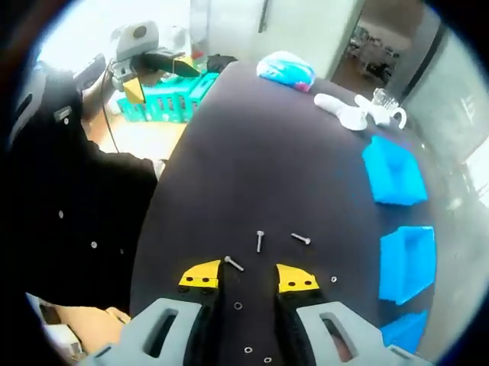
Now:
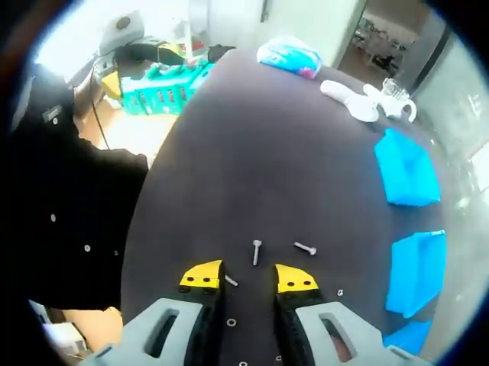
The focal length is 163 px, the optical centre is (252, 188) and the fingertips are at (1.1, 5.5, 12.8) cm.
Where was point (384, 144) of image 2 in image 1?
[371, 150]
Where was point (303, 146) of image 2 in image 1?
[298, 153]
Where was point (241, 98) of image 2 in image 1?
[243, 111]
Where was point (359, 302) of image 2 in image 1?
[354, 292]
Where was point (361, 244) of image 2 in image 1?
[352, 239]
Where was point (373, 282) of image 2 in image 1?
[365, 274]
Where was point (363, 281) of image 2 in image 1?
[356, 273]
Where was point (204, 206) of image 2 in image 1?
[212, 205]
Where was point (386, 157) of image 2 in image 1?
[373, 161]
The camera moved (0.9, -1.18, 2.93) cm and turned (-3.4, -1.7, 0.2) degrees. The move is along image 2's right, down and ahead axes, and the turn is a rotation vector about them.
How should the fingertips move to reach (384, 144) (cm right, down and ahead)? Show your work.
Same point in image 1: (371, 150)
Lens distortion: too large to triangulate
Depth: about 20.2 cm
Right of the camera: about 22.5 cm
Down from the camera: about -7.5 cm
From the fingertips = (right, down, depth) - fingertips = (22.5, -7.5, 20.2) - (1.1, 5.5, 12.8) = (21.4, -13.0, 7.4) cm
Would closing now pinch that exact spot? no
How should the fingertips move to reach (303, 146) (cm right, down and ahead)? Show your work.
Same point in image 1: (298, 153)
Lens distortion: small
Without the rotation = (298, 153) rotated by (3.4, 1.7, -0.2) degrees = (304, 142)
Shift in y = 142 - 146 = -4 px, too small to triangulate
Depth: about 21.1 cm
Right of the camera: about 7.0 cm
Down from the camera: about -5.7 cm
From the fingertips = (right, down, depth) - fingertips = (7.0, -5.7, 21.1) - (1.1, 5.5, 12.8) = (5.9, -11.2, 8.3) cm
Would closing now pinch that exact spot? no
